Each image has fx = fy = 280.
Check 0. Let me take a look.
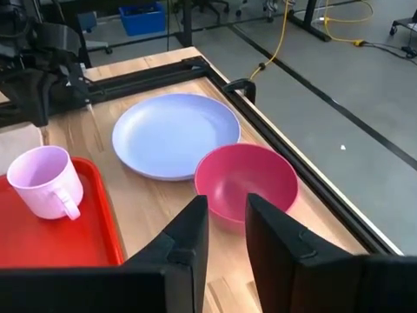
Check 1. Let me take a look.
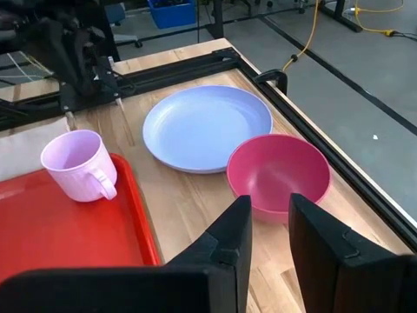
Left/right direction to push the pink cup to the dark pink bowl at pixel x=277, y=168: right.
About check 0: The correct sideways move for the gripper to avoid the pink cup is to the right.
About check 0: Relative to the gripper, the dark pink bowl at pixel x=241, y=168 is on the right.
